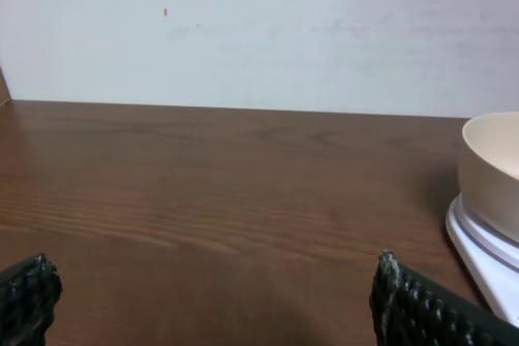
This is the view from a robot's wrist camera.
depth to the white scale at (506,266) - 0.268 m.
the bowl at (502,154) distance along gripper axis - 0.235 m.
the bowl side-to-side offset from the gripper axis - 0.288 m right.
